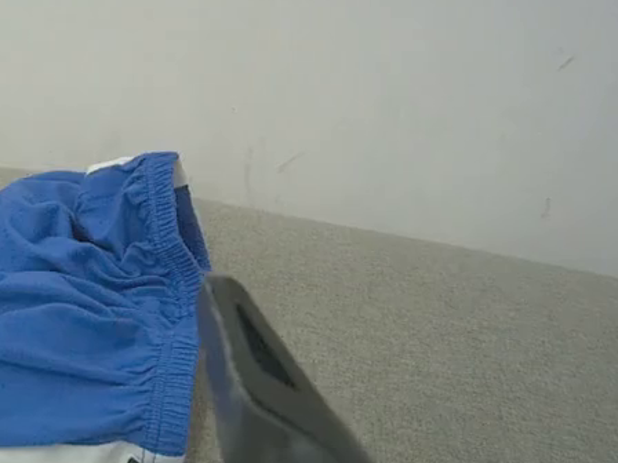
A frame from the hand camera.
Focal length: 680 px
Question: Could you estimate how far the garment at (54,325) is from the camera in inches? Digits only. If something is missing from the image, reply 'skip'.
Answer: 11.3

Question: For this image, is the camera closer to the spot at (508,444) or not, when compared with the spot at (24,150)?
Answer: Yes

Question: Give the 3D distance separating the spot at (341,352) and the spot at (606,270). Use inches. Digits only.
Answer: 16.9

